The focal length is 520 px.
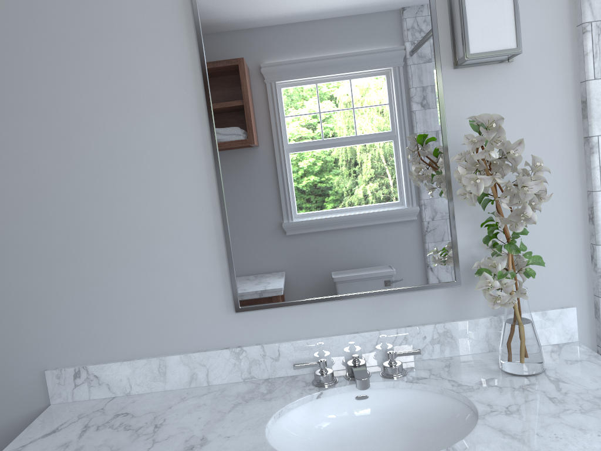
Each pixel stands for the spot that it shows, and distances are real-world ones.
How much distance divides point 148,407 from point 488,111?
1.33 metres

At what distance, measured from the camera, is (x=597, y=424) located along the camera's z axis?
1.14 m

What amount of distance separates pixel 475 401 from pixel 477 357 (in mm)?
289

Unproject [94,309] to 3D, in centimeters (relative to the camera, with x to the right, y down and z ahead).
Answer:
(-64, 26, 162)

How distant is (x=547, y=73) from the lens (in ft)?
5.06

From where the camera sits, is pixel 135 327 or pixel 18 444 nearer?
pixel 18 444

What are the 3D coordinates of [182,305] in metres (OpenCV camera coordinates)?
(-0.37, 0.25, 1.62)

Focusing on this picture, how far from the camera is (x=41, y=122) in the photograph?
1556mm

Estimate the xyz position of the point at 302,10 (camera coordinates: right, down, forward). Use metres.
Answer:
(0.01, -0.62, 1.50)

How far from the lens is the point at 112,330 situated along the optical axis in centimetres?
162

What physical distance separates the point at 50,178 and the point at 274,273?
29.0 inches

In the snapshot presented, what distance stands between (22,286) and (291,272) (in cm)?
83

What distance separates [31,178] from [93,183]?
18 centimetres

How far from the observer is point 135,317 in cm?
162

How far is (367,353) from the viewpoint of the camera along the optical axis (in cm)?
161

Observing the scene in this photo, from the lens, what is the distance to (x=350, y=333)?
5.32ft

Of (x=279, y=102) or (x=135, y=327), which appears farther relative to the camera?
(x=135, y=327)

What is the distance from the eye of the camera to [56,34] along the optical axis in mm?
1528

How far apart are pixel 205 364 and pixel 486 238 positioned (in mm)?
919

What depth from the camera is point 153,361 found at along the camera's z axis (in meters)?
1.61

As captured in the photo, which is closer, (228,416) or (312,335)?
(228,416)
